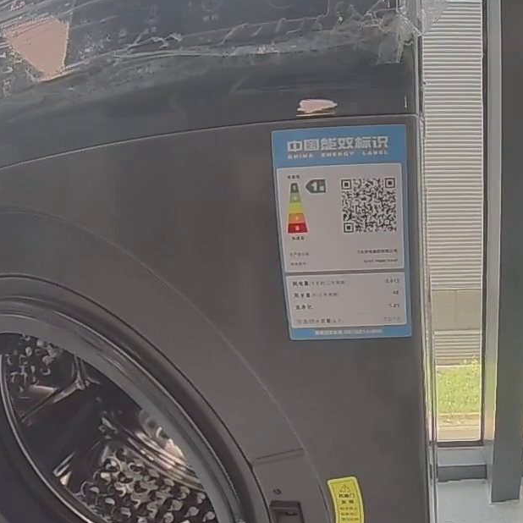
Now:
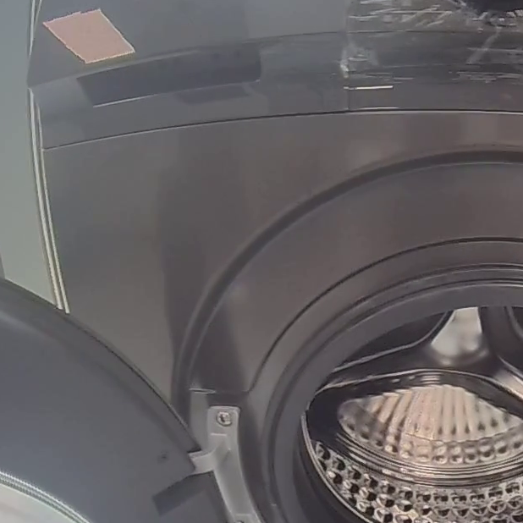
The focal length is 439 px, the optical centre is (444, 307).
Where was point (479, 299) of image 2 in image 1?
moved
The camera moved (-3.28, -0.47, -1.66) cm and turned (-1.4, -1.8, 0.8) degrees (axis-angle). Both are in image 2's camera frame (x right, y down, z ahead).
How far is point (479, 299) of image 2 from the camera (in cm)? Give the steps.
In image 1: it moved, so can't triangulate
Estimated depth ≈ 27.0 cm
